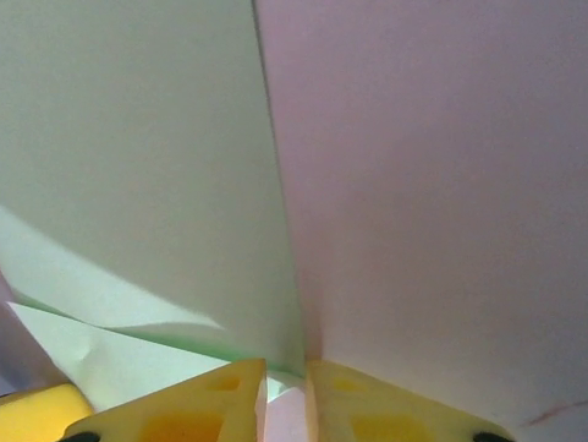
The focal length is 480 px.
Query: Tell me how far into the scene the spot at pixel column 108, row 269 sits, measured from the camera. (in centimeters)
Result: 11.3
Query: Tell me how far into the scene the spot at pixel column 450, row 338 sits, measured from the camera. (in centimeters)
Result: 7.4
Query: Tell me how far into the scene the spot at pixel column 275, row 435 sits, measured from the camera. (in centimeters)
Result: 10.8
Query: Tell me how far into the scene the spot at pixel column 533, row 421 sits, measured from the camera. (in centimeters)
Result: 7.3
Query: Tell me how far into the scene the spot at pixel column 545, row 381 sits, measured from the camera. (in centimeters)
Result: 6.9
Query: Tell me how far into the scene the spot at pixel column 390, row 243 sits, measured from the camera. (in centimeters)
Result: 7.2
